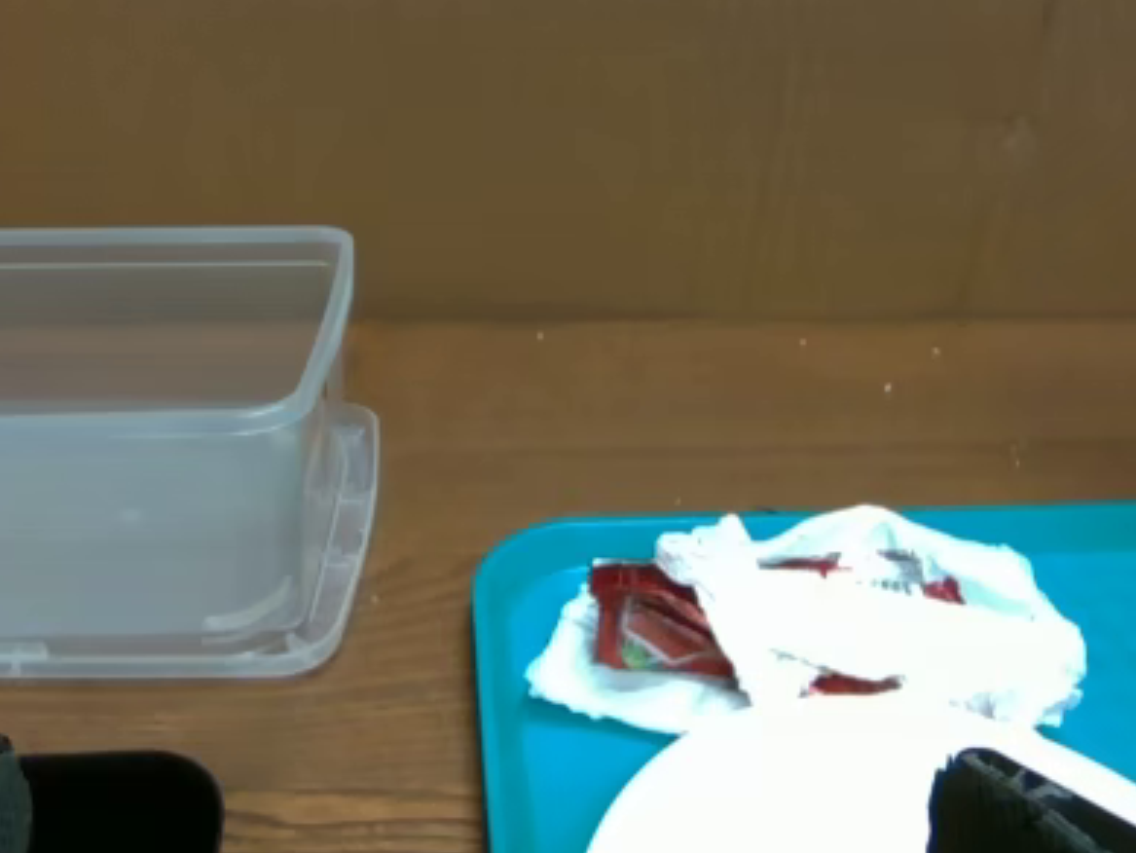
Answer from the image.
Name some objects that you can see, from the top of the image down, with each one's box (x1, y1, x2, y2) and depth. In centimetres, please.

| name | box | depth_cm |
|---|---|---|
| crumpled white napkin | [526, 505, 1086, 733] | 32.2 |
| red plastic wrapper | [590, 552, 964, 695] | 31.5 |

